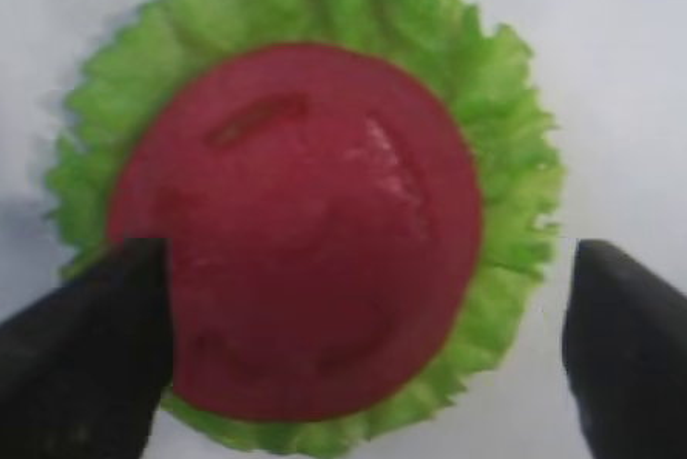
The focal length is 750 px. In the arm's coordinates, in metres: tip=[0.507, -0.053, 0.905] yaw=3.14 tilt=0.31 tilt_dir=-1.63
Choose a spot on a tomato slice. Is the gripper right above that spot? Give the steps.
Tomato slice: pixel (297, 226)
Spot straight below the gripper: (368, 255)
Gap right in the picture ~ -0.014 m
Gap up in the picture ~ 0.006 m
Picture right, in the arm's axes = (cos(yaw), sin(yaw)) = (cos(3.14), sin(3.14)) = (-1.000, 0.002)
Picture up, in the arm's axes = (-sin(yaw), cos(yaw)) = (-0.002, -1.000)
Move = gap right * picture right + gap up * picture up = -0.014 * (-1.000, 0.002) + 0.006 * (-0.002, -1.000) = (0.014, -0.006) m
New position = tip + move = (0.507, -0.053) + (0.014, -0.006) = (0.521, -0.059) m
Distance to move = sqrt(0.014**2 + (-0.006)**2) = 0.015 m
Lined up (within 0.02 m)? 0.015 < 0.02, so yes
